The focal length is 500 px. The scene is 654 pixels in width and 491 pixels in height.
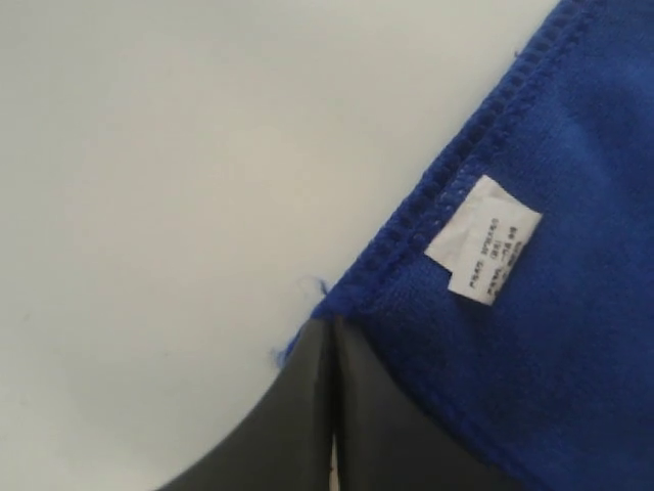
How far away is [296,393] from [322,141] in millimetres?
78

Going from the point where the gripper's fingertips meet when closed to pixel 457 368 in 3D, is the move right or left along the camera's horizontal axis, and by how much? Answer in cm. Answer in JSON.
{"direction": "right", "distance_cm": 3.2}

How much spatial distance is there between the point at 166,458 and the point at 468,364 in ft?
0.27

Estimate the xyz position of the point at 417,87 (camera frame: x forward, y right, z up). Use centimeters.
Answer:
(14.5, 2.6, 3.9)

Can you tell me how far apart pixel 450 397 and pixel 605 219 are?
0.06 meters

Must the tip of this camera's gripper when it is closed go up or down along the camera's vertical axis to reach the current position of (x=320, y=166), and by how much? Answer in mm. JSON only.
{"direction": "up", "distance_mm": 48}

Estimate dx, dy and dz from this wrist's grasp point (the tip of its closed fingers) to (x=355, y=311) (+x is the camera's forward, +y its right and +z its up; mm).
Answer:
(11, 6, 9)

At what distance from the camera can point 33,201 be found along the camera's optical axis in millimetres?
139

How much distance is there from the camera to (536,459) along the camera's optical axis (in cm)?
12.7

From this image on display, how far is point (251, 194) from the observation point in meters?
0.14

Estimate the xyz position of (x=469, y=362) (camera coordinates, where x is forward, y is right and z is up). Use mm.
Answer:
(131, 37, -36)

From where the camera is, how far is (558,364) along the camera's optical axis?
0.430 ft

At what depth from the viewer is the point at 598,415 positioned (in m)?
0.13

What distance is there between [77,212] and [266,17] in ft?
0.26

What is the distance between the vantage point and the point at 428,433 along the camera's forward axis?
0.238 ft

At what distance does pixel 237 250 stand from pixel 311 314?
2.7 cm

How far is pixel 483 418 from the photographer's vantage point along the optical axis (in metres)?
0.13

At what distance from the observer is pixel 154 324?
0.13 metres

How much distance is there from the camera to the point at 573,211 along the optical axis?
0.449ft

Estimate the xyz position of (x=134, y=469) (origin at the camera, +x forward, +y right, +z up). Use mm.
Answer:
(128, -48, -62)

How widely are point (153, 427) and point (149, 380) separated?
0.46 inches

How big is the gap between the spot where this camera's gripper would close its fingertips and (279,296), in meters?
0.02
